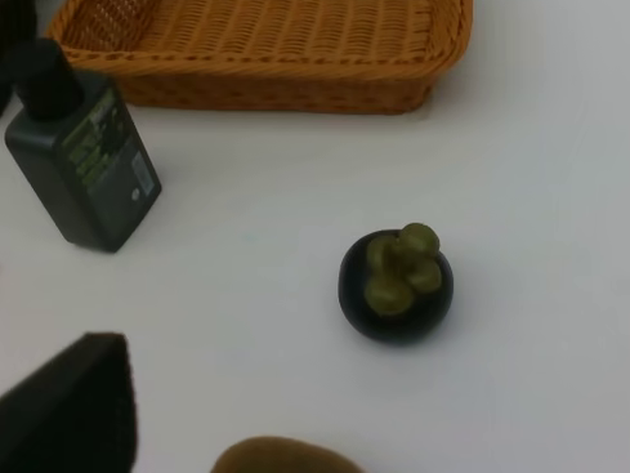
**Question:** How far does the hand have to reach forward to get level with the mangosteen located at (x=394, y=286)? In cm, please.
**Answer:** Around 25.0 cm to go.

